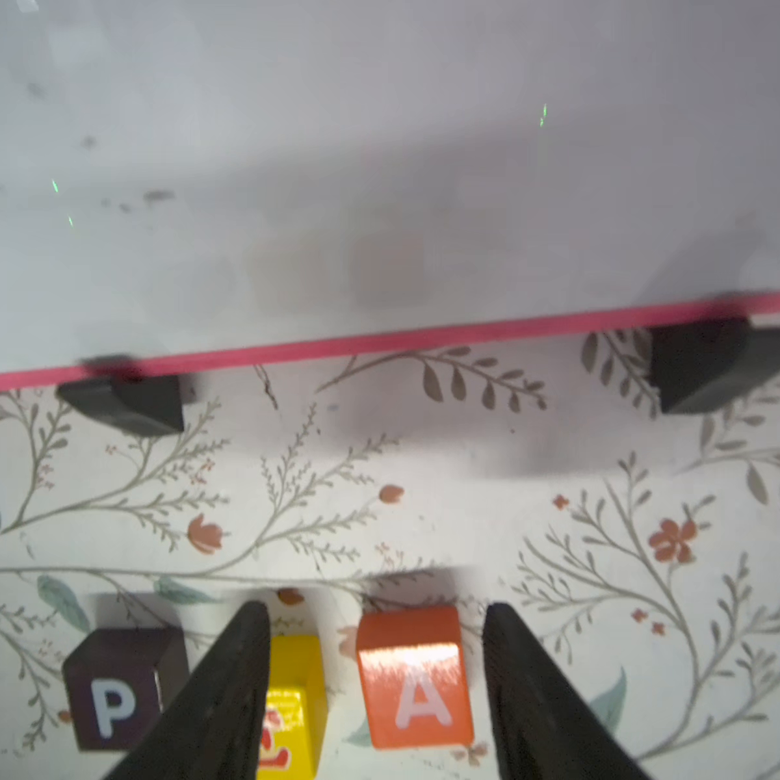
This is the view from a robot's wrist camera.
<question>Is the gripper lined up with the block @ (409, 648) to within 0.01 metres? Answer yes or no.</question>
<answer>No.</answer>
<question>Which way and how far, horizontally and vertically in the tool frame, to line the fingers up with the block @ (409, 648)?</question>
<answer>Right 0.9 centimetres and down 2.5 centimetres.</answer>
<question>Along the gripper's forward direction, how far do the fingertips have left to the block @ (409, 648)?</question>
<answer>Approx. 1.4 centimetres.</answer>
